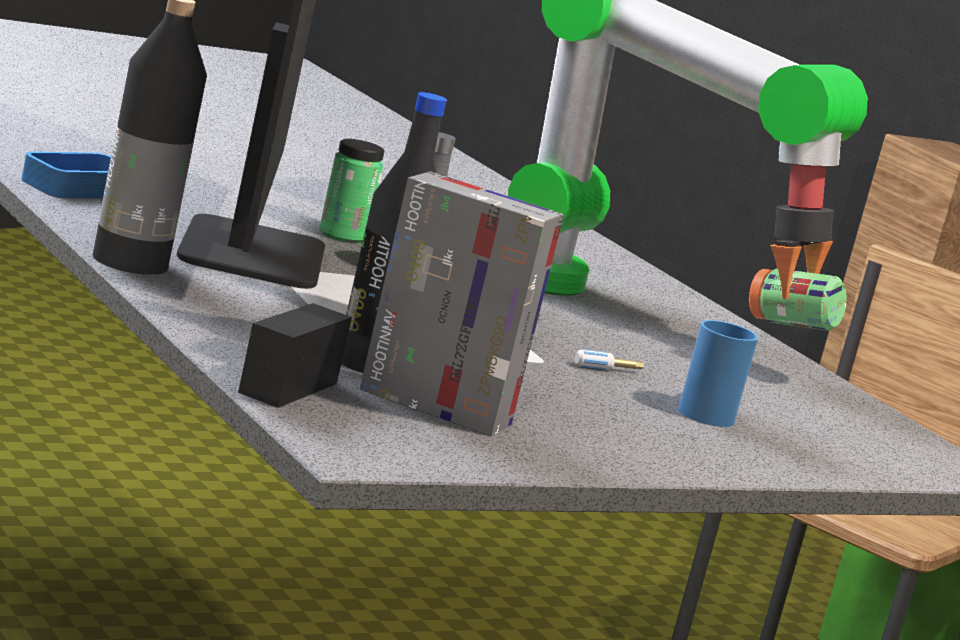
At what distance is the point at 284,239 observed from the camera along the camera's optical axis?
280.6 cm

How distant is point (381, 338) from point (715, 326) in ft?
1.404

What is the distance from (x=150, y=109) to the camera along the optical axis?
8.199 feet

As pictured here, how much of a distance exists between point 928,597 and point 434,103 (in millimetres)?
2289

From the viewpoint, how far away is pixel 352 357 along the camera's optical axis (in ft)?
7.853

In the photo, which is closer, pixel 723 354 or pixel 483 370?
pixel 483 370

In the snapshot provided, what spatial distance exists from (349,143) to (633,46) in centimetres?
38.7

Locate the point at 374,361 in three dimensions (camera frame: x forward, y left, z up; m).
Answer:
(2.324, 0.109, -0.043)

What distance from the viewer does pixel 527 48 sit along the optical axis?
20.769 feet

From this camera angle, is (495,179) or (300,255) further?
(495,179)

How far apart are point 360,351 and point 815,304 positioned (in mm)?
604

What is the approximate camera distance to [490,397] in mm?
2281

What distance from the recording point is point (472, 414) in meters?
2.292

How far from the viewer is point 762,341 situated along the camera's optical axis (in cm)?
291.6

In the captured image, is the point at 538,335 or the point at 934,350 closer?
the point at 538,335

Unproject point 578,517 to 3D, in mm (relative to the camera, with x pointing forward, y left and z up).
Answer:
(4922, -216, -433)

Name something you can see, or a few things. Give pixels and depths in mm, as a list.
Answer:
- monitor (269, 244): 2767 mm
- block (294, 354): 2216 mm

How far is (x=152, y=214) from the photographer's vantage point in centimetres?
253.5
